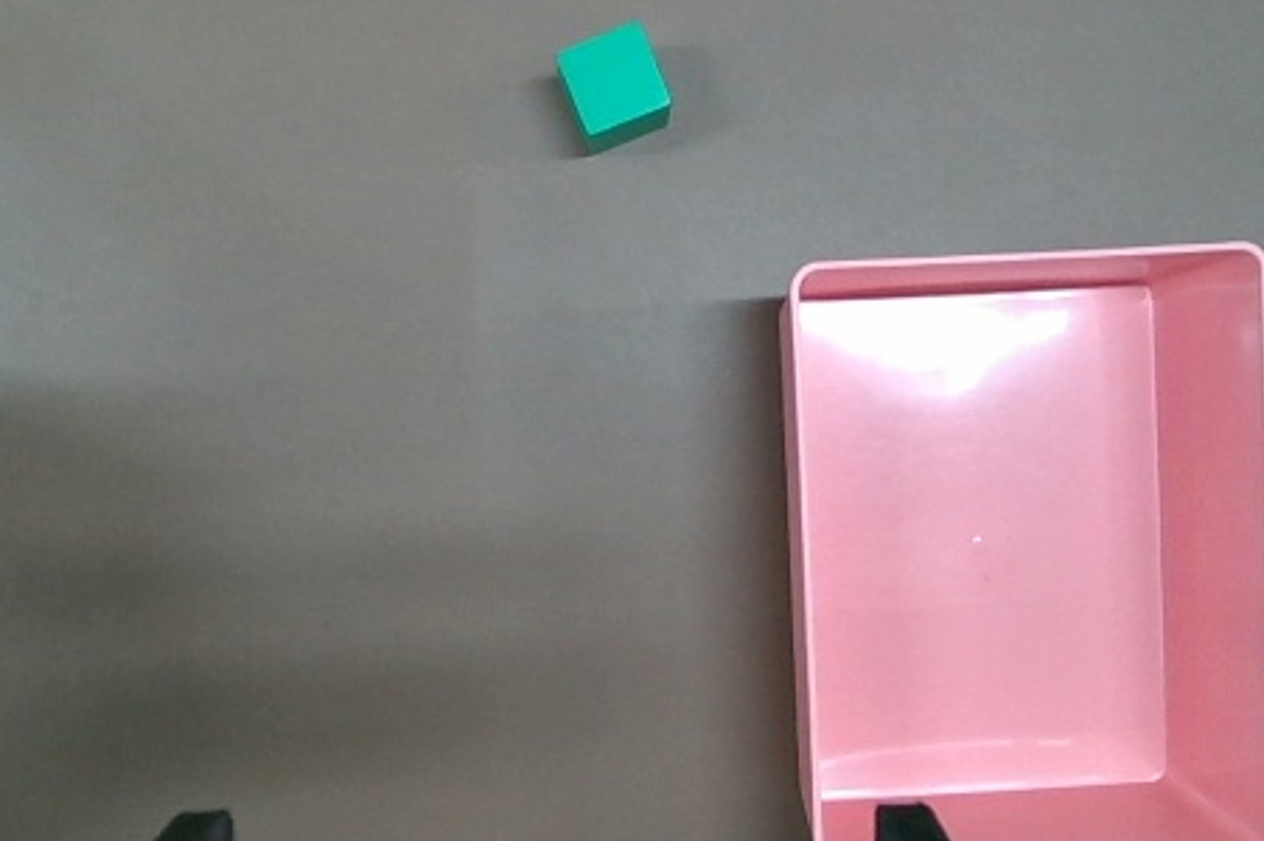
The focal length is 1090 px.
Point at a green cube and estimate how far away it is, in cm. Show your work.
Pixel: (612, 79)
Edge pixels: (595, 38), (634, 134)
Size in the image = √((634 - 595)² + (134 - 38)²) = 104 px
Physical size ≈ 5.5 cm
Distance = focal length × physical size / size in the image = 1090 × 5.5 / 104 = 57.6 cm
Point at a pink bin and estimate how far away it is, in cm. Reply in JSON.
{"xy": [1029, 438], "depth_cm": 64.3}
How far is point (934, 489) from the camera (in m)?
0.644
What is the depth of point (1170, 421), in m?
0.633
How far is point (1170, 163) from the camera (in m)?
0.636
